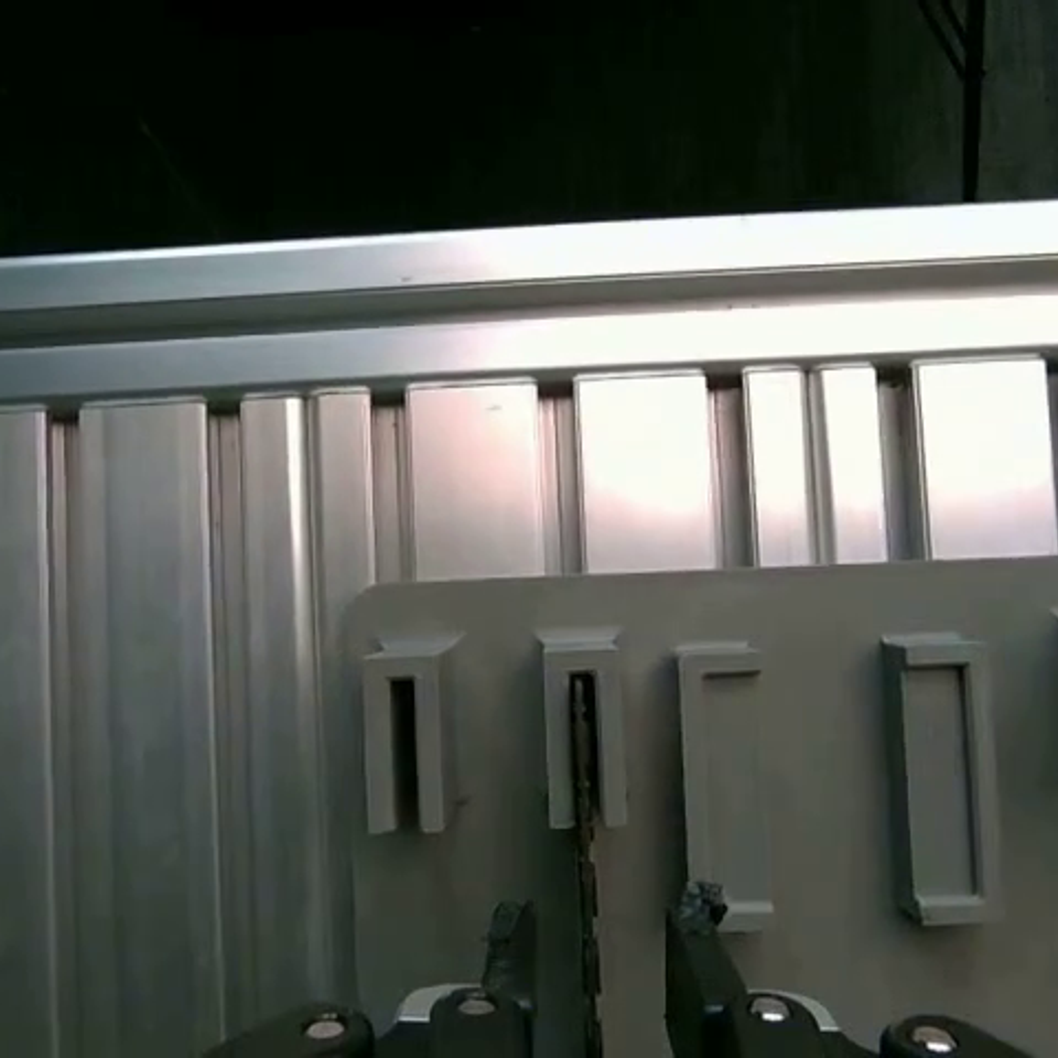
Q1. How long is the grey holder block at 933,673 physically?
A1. approx. 6 cm

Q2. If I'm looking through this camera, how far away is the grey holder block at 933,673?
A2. approx. 19 cm

